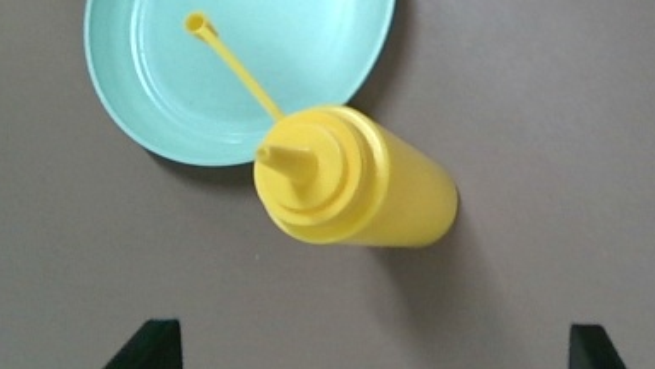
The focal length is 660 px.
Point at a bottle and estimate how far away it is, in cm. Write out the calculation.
Pixel: (340, 180)
Endpoints: (354, 243), (359, 113)
Size in the image = √((359 - 354)² + (243 - 113)²) = 130 px
Actual size ≈ 4.4 cm
Distance from the camera = focal length × actual size / size in the image = 660 × 4.4 / 130 = 22.3 cm
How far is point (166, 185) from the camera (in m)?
0.392
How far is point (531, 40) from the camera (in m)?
0.362
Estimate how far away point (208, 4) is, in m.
0.409
